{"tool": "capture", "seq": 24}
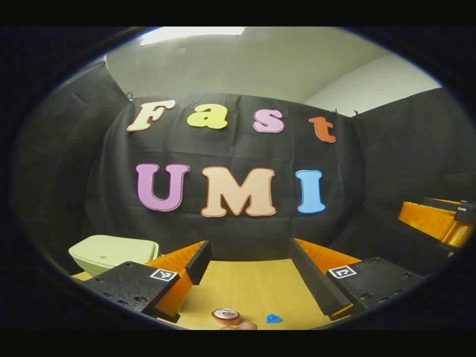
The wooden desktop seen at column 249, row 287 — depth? 493 mm
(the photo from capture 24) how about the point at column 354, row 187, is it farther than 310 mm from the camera Yes
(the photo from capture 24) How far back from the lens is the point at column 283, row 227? 708 mm
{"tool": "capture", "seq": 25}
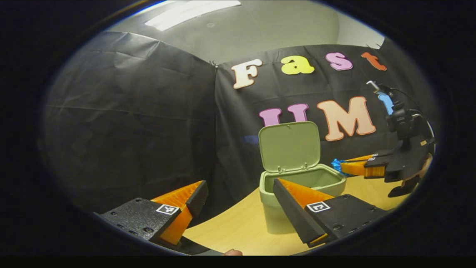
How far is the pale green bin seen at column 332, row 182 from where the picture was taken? 273 mm
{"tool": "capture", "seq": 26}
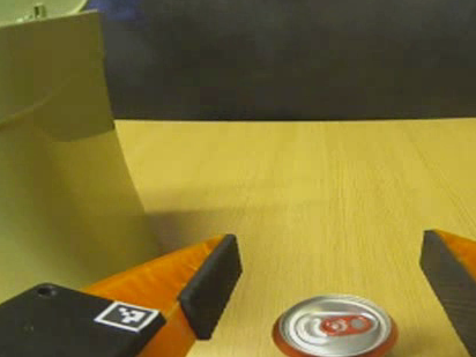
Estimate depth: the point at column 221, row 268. 142 mm
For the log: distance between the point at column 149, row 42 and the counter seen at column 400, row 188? 554 mm
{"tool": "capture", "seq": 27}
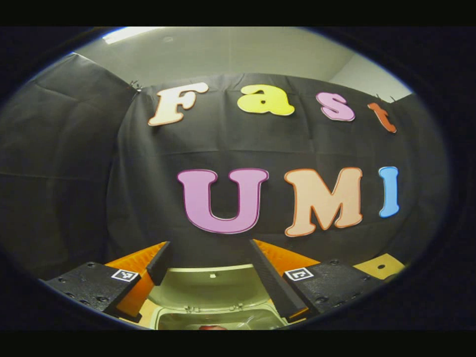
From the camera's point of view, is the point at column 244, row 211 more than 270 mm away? Yes
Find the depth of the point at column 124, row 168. 580 mm
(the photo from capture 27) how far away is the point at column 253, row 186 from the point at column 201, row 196 189 mm
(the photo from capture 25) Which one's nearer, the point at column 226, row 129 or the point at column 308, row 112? The point at column 308, row 112
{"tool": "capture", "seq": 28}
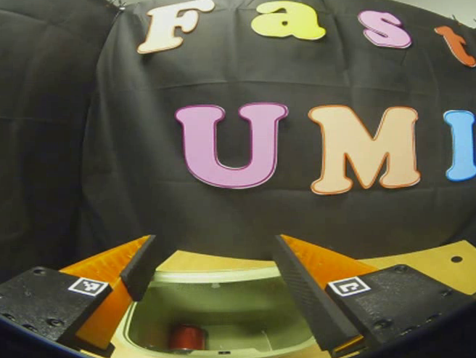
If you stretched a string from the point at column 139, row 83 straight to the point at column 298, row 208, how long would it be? 691 mm
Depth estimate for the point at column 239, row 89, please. 604 mm
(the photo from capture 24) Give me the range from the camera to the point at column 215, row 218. 710 mm
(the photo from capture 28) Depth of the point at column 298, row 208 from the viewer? 648 mm
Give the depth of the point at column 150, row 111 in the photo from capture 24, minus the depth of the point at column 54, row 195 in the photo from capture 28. 304 mm
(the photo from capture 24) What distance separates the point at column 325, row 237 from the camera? 663 mm
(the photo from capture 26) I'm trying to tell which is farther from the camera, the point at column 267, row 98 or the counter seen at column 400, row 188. The point at column 267, row 98
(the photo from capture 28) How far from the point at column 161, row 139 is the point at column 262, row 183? 352 mm
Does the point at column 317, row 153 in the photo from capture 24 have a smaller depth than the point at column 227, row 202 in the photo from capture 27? No
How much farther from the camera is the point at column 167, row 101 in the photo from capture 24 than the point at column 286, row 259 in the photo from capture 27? 787 mm
